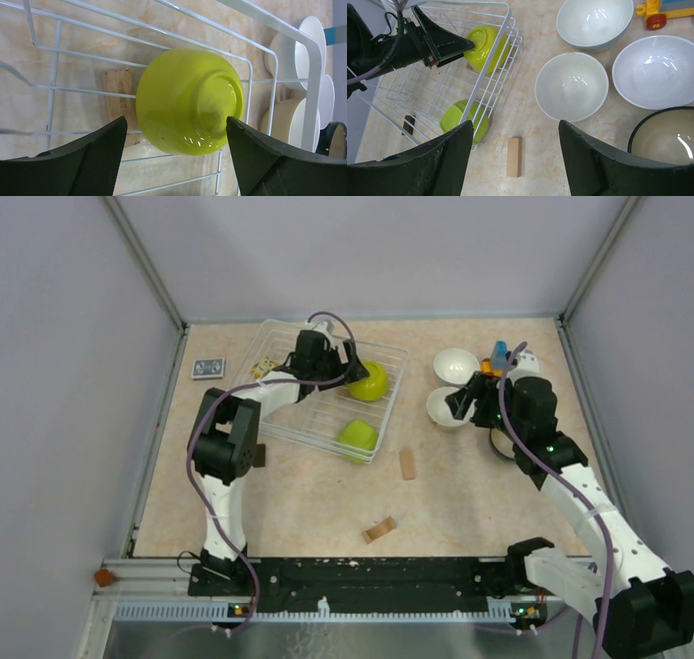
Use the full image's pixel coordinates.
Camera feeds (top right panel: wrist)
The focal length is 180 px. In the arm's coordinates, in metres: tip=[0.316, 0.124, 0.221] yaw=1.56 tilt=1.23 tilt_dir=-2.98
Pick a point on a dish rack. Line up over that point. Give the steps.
Dish rack: pixel (504, 24)
Going straight down, the gripper lands at: (567, 141)
Offset right in the picture ≈ -0.065 m
Offset up in the picture ≈ 0.190 m
Picture right, in the arm's axes = (cos(yaw), sin(yaw)) = (cos(1.56), sin(1.56)) = (0.011, 1.000)
Picture up, in the arm's axes = (-sin(yaw), cos(yaw)) = (-1.000, 0.011)
Move = offset right * picture right + offset up * picture up = -0.065 * (0.011, 1.000) + 0.190 * (-1.000, 0.011) = (-0.191, -0.063) m
New position = tip + move = (0.316, 0.124) + (-0.191, -0.063) = (0.125, 0.061) m
Distance to move = sqrt((-0.191)^2 + (-0.063)^2) = 0.201 m
Lined up to begin with (within 0.02 m)? 0.201 >= 0.02, so no
